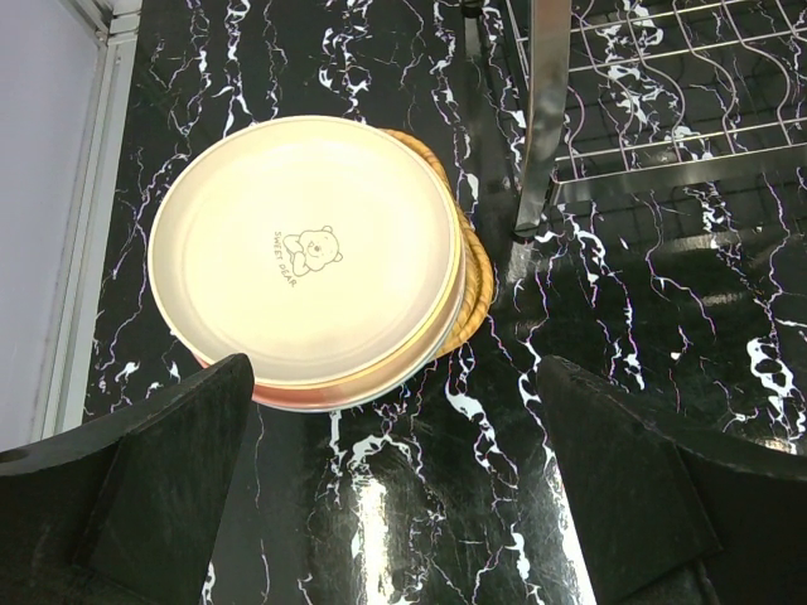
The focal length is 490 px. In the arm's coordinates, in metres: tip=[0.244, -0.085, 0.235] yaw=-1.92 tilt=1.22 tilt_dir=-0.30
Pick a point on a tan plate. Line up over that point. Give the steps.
Tan plate: at (304, 246)
Spot straight below the gripper: (441, 438)
Offset right in the image ≈ -0.088 m
Offset up in the image ≈ 0.123 m
Image right, in the arm's axes = (cos(yaw), sin(yaw)) = (cos(-1.92), sin(-1.92)) = (-0.342, -0.940)
Image up, in the arm's axes = (-sin(yaw), cos(yaw)) = (0.940, -0.342)
Move = offset right × image right + offset up × image up = -0.088 × (-0.342, -0.940) + 0.123 × (0.940, -0.342) = (0.146, 0.041) m
New position = tip + move = (0.244, -0.085) + (0.146, 0.041) = (0.390, -0.044) m
Distance to move = √(0.146² + 0.041²) = 0.152 m
Already lined up (within 0.02 m)? 0.152 ≥ 0.02, so no
